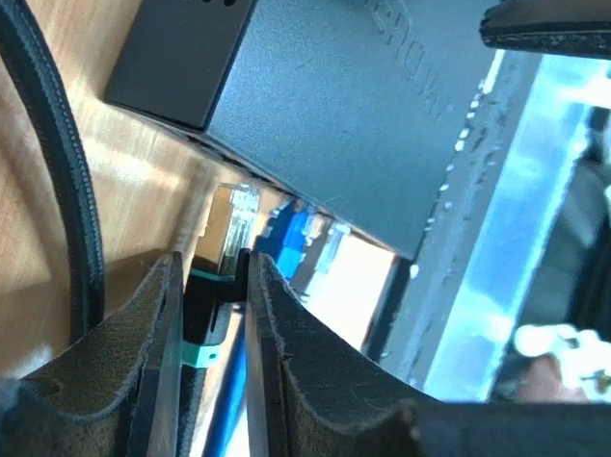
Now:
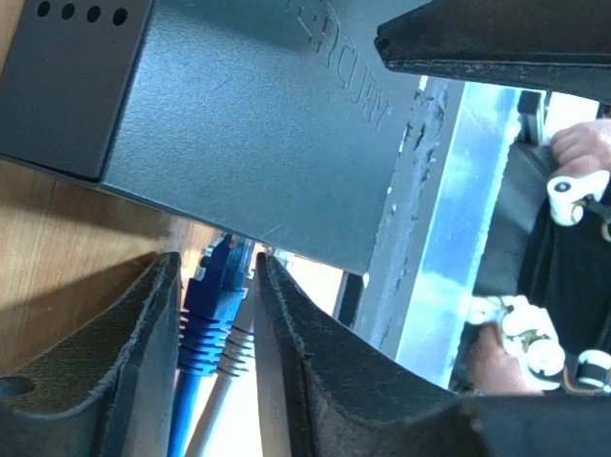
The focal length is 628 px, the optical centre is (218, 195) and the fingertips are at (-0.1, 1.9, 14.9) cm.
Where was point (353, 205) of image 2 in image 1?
[408, 188]
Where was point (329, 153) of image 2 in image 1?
[391, 136]
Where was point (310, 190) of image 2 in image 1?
[371, 168]
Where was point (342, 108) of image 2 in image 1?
[407, 97]
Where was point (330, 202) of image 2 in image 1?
[387, 181]
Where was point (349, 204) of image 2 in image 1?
[405, 186]
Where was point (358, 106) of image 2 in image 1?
[421, 98]
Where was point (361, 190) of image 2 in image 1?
[418, 175]
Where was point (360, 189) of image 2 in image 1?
[417, 174]
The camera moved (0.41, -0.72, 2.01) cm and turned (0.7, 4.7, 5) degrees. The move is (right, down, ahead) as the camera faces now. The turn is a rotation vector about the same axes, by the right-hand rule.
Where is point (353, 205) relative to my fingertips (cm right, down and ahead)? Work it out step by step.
In image 1: (408, 188)
Lens distortion: small
Corrected for the turn = (408, 188) rotated by (-0.7, -4.7, -5) degrees = (352, 182)
Disparity in y = 182 − 205 = -23 px
Pixels from centre = 182 − 195 = -13 px
Depth = (focal length × move down − pixels from centre × move ahead) ÷ disparity = (628 × (-0.72) − (-13) × 2.01) ÷ (-23) = (-452.16 − (-26.13)) ÷ (-23) = -426.03 ÷ (-23) = 18.5 cm
Right of the camera = (x − centre x) × depth ÷ focal length = (353 − 218) × 18.5 ÷ 628 = 4.0 cm
Down from the camera = (y − centre y) × depth ÷ focal length = (205 − 195) × 18.5 ÷ 628 = 0.3 cm
Offset = (right, down, depth) − fingertips = (4.0, 0.3, 18.5) − (-0.1, 1.9, 14.9) = (4.1, -1.6, 3.6) cm
If I closed now, would that point be between the fingertips? no
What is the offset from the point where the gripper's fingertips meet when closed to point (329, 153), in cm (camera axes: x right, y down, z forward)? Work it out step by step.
In image 1: (391, 136)
Lens distortion: small
Corrected for the turn = (391, 136) rotated by (-0.7, -4.7, -5) degrees = (331, 132)
Disparity in y = 132 − 153 = -21 px
Pixels from centre = 132 − 195 = -63 px
Depth = (focal length × move down − pixels from centre × move ahead) ÷ disparity = (628 × (-0.72) − (-63) × 2.01) ÷ (-21) = (-452.16 − (-126.63)) ÷ (-21) = -325.53 ÷ (-21) = 15.5 cm
Right of the camera = (x − centre x) × depth ÷ focal length = (329 − 218) × 15.5 ÷ 628 = 2.7 cm
Down from the camera = (y − centre y) × depth ÷ focal length = (153 − 195) × 15.5 ÷ 628 = -1.0 cm
Offset = (right, down, depth) − fingertips = (2.7, -1.0, 15.5) − (-0.1, 1.9, 14.9) = (2.8, -2.9, 0.6) cm
If I closed now, would that point be between the fingertips? no
